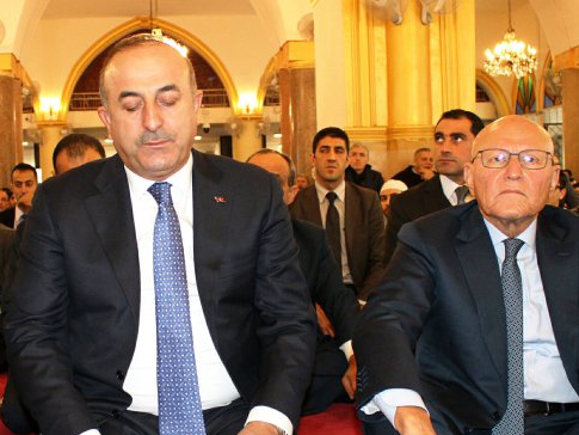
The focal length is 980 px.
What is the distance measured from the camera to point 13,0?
608 inches

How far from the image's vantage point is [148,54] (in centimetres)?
237

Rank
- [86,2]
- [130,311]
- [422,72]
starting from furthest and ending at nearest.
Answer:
[86,2] → [422,72] → [130,311]

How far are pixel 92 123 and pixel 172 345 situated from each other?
25831 millimetres

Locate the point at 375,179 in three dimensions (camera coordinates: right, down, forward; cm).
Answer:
(74, -32, 857)

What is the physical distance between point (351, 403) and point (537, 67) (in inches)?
836

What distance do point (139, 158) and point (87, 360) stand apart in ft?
1.69

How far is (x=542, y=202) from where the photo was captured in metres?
2.62

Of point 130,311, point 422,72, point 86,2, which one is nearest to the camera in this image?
point 130,311

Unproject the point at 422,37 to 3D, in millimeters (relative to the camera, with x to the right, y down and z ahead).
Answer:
(1384, -1881, 10542)

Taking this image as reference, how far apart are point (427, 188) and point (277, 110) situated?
21516mm

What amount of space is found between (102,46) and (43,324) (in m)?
23.1

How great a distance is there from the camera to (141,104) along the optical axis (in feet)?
7.73

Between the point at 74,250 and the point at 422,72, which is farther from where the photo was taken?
the point at 422,72

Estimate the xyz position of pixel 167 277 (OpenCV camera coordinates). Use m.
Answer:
(-0.30, 0.15, 2.37)

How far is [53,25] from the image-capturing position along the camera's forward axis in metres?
24.2

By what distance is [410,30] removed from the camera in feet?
34.5

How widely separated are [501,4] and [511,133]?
2229 centimetres

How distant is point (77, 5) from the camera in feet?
75.5

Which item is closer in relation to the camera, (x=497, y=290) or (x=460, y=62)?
(x=497, y=290)

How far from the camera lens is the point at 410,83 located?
10.6 metres

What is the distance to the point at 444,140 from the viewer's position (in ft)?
17.8
